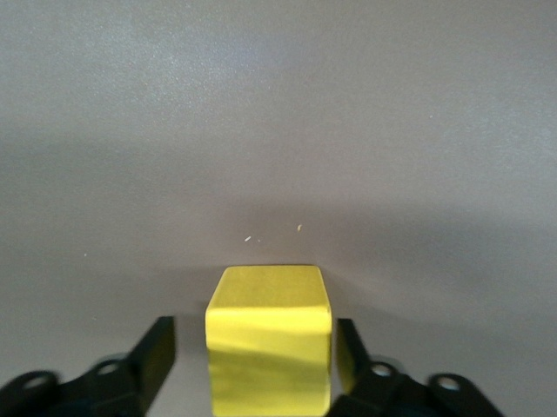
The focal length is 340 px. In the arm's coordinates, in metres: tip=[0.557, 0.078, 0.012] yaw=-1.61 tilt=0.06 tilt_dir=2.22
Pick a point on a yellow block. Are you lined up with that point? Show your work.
Yellow block: pixel (269, 334)
Where the gripper would land: (258, 332)
Offset right in the image ≈ 0.008 m
Offset up in the image ≈ 0.019 m
Image right, in the arm's axes = (cos(yaw), sin(yaw)) = (cos(-1.61), sin(-1.61)) = (-0.039, -0.999)
Image up, in the arm's axes = (-sin(yaw), cos(yaw)) = (0.999, -0.039)
Move = offset right × image right + offset up × image up = 0.008 × (-0.039, -0.999) + 0.019 × (0.999, -0.039) = (0.019, -0.009) m
New position = tip + move = (0.557, 0.078) + (0.019, -0.009) = (0.576, 0.069) m
Distance to move = √(0.019² + (-0.009)²) = 0.021 m
Lined up (within 0.02 m)? 0.021 ≥ 0.02, so no
